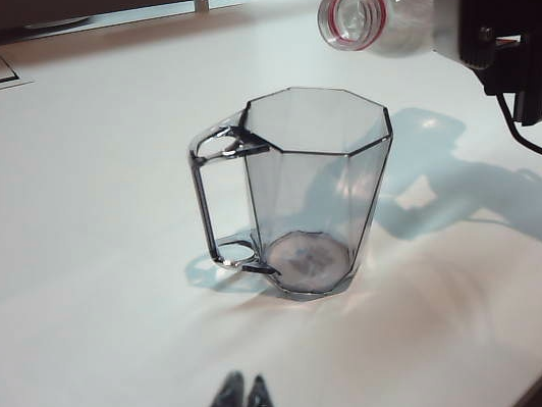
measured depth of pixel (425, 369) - 0.239 meters
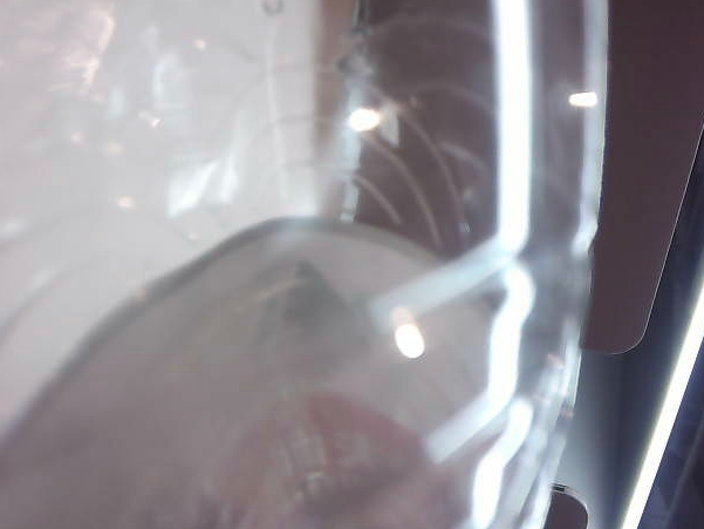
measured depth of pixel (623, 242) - 0.516 meters
